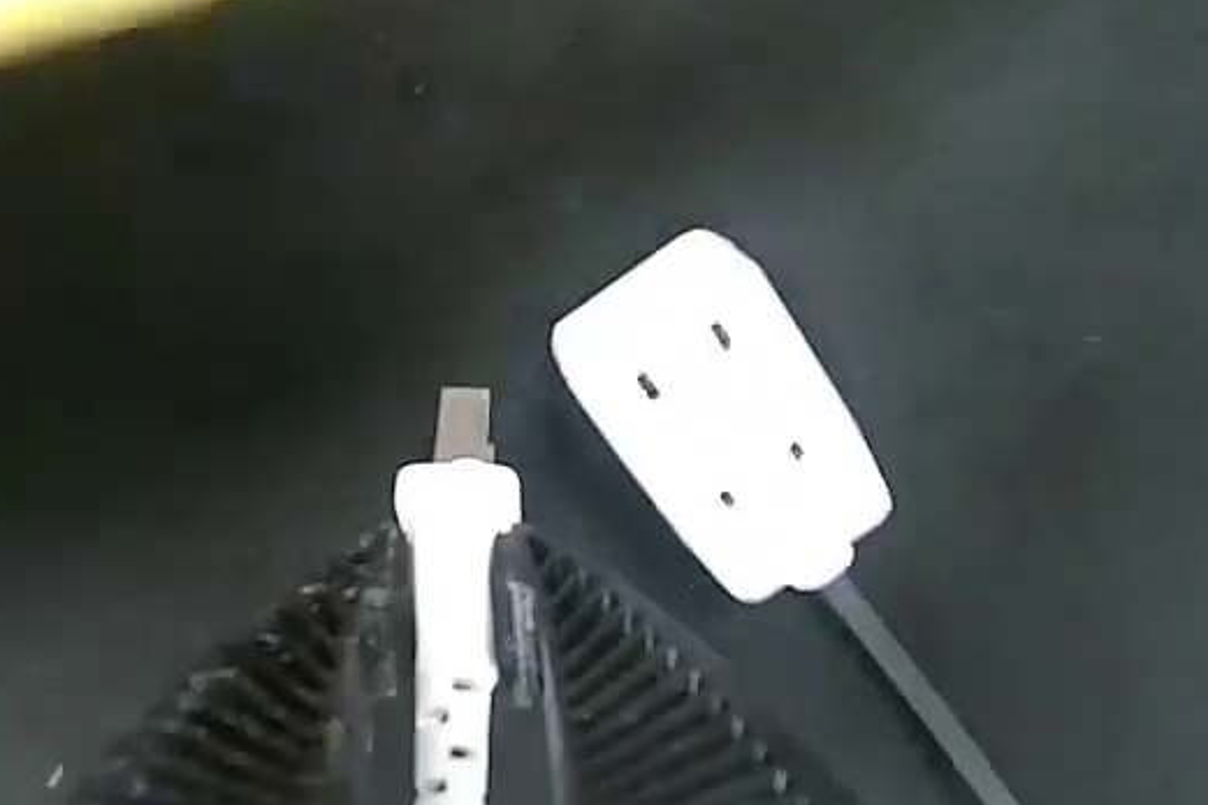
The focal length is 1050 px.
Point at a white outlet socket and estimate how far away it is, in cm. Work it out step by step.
Location: (724, 414)
Edge pixels: (627, 275), (838, 575)
Size in the image = √((838 - 627)² + (575 - 275)²) = 367 px
Physical size ≈ 5.5 cm
Depth = focal length × physical size / size in the image = 1050 × 5.5 / 367 = 15.7 cm
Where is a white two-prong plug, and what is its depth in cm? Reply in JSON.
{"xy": [455, 648], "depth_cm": 12.5}
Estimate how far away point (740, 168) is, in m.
0.15
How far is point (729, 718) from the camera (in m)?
0.10
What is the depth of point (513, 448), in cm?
16.3
